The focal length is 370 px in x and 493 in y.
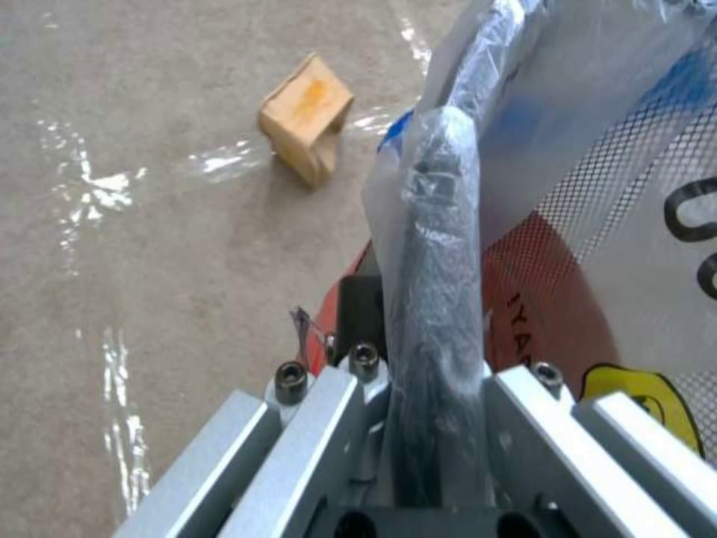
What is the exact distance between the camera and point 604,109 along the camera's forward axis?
15.5cm

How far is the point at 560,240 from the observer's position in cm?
20.0

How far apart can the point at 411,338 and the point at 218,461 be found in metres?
0.050

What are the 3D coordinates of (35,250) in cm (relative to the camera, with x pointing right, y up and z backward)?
(-35.8, 1.5, -40.1)

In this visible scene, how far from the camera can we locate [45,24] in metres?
0.499

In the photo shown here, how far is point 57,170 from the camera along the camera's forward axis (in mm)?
438

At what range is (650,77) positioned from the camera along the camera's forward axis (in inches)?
5.75

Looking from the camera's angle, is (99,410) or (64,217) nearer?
(99,410)

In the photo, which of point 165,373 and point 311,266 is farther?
point 311,266

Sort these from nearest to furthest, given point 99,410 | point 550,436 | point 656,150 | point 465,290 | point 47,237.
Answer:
point 550,436
point 465,290
point 656,150
point 99,410
point 47,237

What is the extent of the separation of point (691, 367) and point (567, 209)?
7.7cm

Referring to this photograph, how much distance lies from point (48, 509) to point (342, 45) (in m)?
0.606

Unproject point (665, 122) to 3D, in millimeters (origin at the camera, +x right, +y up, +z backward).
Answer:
(136, 49, -162)

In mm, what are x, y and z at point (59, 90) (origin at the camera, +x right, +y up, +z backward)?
(-391, 175, -473)

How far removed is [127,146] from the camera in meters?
0.472

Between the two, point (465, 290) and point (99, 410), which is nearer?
point (465, 290)

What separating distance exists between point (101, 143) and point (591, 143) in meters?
0.534

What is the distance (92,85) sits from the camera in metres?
0.488

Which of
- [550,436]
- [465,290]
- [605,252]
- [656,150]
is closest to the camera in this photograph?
[550,436]

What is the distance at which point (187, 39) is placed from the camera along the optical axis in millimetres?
554

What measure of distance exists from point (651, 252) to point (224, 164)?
0.472 metres

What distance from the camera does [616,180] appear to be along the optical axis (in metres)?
0.178

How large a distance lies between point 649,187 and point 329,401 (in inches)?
6.95
